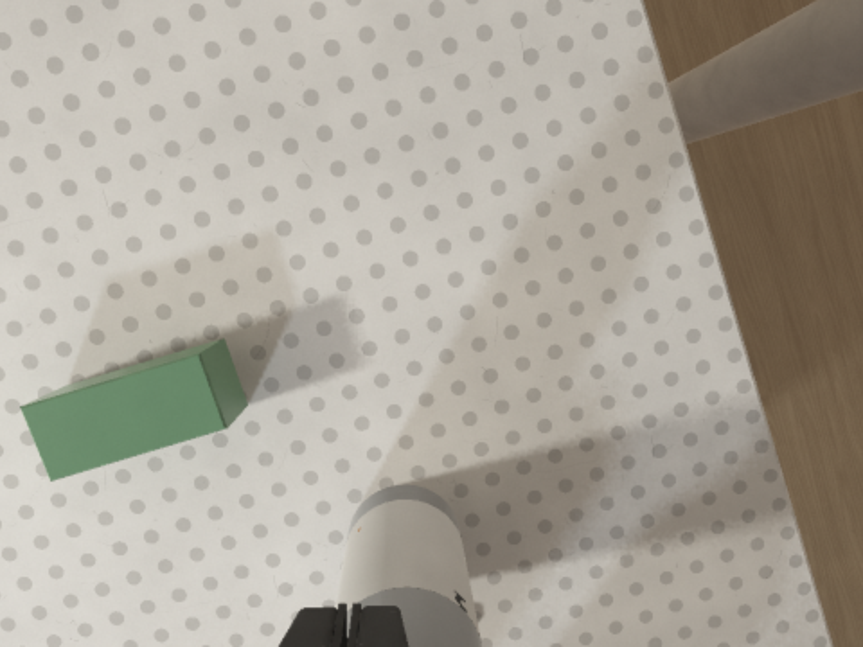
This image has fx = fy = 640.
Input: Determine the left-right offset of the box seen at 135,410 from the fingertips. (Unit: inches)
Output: That's 3.2 in left.
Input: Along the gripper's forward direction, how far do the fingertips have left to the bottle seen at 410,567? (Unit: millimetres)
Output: 74 mm from the fingertips.
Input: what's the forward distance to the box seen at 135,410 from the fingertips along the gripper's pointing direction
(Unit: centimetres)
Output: 10.8 cm more.
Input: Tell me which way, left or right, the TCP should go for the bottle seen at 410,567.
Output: For the bottle seen at 410,567, it's right.
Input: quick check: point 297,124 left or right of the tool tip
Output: Left!
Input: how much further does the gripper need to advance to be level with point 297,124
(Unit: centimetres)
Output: That'd be 14.0 cm.
